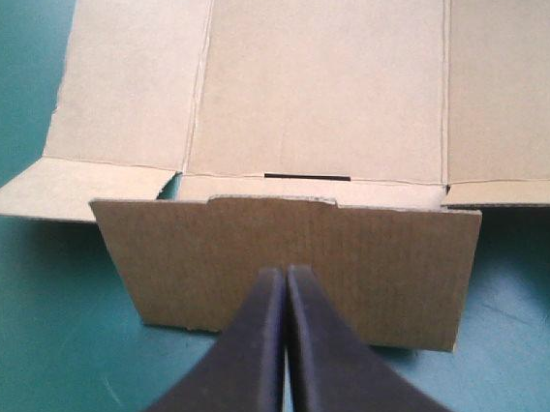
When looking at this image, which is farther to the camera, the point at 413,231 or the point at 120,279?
the point at 120,279

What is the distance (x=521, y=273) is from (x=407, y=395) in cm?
29.1

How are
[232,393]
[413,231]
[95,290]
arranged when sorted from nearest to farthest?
[232,393], [413,231], [95,290]

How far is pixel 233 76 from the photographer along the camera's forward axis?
1.207 feet

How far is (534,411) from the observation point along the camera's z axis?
280mm

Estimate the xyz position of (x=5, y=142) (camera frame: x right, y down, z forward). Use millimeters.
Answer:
(-187, -44, 335)

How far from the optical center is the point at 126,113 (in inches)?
13.64

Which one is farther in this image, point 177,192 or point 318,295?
point 177,192

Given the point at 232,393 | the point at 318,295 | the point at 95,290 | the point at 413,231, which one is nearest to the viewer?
the point at 232,393

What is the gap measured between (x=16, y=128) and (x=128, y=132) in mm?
78

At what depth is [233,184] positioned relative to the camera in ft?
1.09

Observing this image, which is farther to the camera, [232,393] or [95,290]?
[95,290]

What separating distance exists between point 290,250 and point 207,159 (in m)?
0.14

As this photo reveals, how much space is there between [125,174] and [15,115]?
0.324 feet

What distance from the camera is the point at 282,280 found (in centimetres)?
10.9

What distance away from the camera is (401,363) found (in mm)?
287

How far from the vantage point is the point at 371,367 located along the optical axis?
0.08 meters

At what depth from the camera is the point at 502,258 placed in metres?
0.32

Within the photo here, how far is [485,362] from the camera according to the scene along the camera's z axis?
0.29 metres

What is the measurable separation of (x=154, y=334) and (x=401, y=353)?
145 mm

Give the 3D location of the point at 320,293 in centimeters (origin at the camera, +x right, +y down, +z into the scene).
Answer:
(0.9, 1.8, 10.0)

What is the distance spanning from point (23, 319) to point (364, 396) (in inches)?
10.53

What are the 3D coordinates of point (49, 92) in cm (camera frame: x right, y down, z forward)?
(-16.8, -8.5, 35.7)
